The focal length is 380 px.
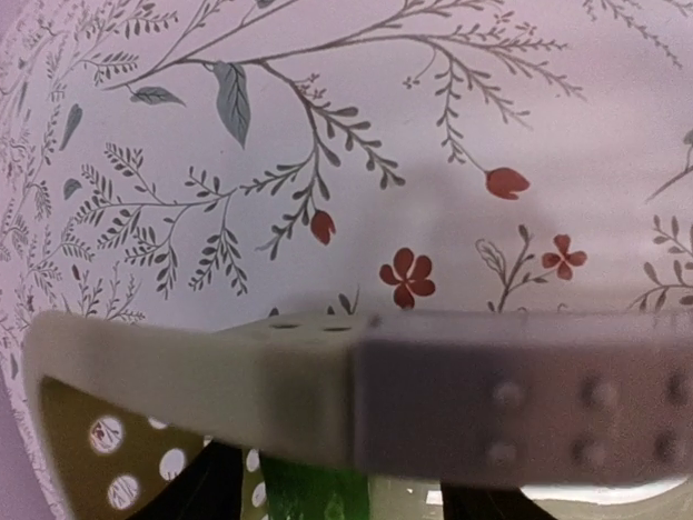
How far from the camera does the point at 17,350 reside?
0.228 meters

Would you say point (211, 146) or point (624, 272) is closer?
point (624, 272)

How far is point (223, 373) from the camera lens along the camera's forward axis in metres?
0.033

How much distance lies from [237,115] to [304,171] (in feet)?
0.122

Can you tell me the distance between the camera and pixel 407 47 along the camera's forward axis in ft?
0.343

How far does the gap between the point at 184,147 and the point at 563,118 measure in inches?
5.35

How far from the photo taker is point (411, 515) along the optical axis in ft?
0.359

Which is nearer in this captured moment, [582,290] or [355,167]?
[582,290]

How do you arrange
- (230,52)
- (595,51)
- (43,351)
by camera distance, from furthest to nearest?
(230,52) → (595,51) → (43,351)

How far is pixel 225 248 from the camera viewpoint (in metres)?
0.133

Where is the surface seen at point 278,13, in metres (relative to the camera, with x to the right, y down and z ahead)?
(-0.025, -0.092, 0.120)

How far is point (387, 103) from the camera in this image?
0.108 m

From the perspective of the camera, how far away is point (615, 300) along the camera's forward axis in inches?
3.46

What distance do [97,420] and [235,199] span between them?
92 millimetres

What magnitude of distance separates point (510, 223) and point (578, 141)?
0.032 m

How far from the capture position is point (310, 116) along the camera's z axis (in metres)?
0.118

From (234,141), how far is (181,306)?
69 millimetres

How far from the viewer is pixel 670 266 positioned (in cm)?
8.1

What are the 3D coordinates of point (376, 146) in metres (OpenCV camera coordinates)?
(0.009, -0.034, 0.111)

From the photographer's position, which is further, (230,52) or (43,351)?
(230,52)

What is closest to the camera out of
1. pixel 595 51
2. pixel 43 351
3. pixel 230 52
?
pixel 43 351

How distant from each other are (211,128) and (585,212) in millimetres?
131

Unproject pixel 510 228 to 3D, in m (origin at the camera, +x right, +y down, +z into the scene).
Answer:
(0.045, -0.009, 0.098)
